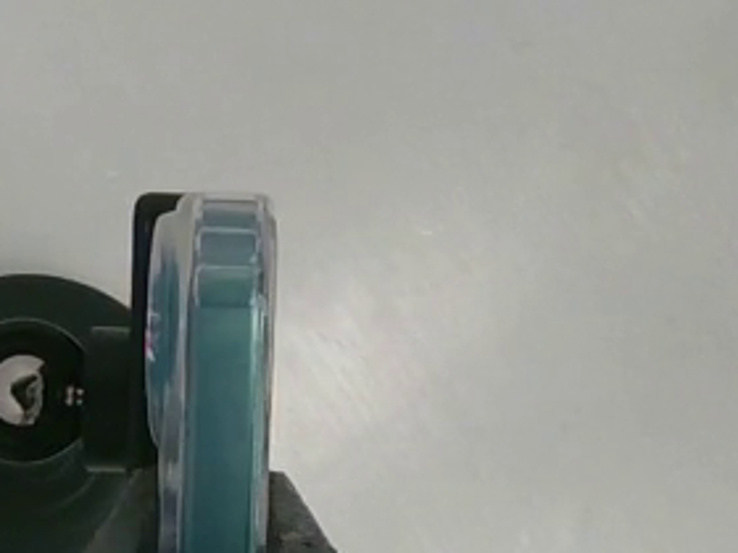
Query: The point at x=11, y=456 and the point at x=502, y=132: which is further from the camera?
Result: the point at x=502, y=132
Query: the point at x=338, y=509 or the point at x=586, y=154 nearer to camera
Result: the point at x=338, y=509
Query: Work out how far the point at x=641, y=493 is from the camera's viewpoint.
Result: roughly 16.2 inches
Query: What distance is the point at x=481, y=425 from the camera at?
Result: roughly 15.6 inches
Query: I'd like the distance from the camera to the point at x=212, y=27.
Result: roughly 15.6 inches
